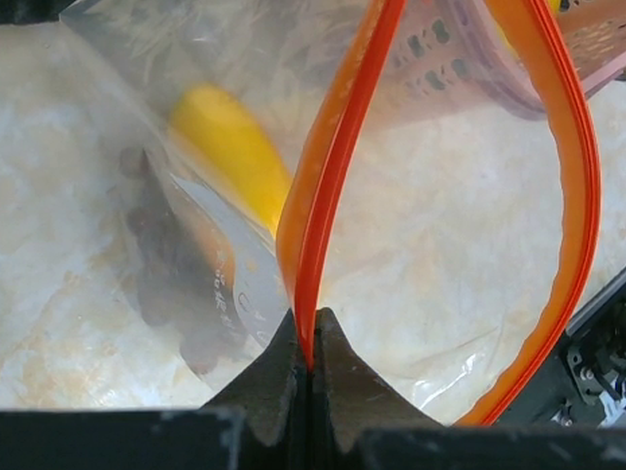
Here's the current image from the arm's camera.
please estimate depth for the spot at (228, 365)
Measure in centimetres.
around 36.0 centimetres
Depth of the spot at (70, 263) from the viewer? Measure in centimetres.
around 31.6 centimetres
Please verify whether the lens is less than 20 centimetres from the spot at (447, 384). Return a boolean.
false
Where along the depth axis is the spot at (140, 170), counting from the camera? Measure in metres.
around 0.339 metres
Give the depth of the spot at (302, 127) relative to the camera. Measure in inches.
around 14.9 inches
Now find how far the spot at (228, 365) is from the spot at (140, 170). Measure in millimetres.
around 143 millimetres
